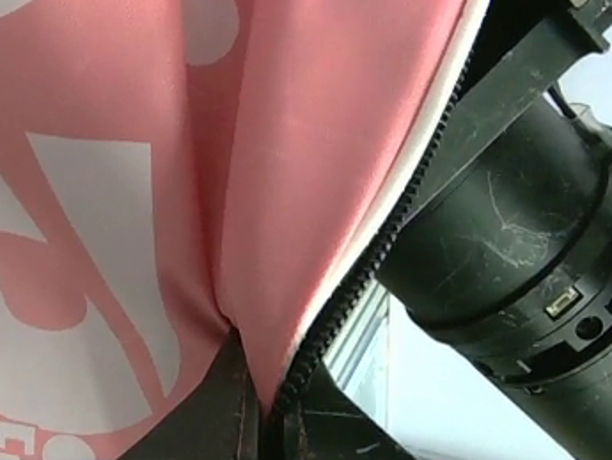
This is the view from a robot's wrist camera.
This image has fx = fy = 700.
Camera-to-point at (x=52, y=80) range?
Depth: 13.1 cm.

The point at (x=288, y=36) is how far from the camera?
10.1 cm or so.

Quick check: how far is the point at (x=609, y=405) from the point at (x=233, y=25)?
About 12.8 cm.

